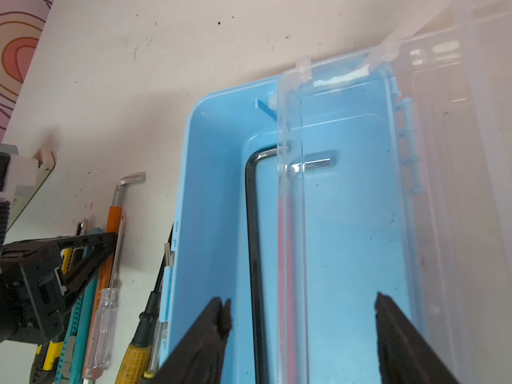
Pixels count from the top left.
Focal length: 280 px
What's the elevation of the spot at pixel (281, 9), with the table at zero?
0.0 centimeters.
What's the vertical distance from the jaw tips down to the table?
12.8 centimeters.
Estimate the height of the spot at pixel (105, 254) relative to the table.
1.7 centimeters.
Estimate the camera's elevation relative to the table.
22.4 centimeters.
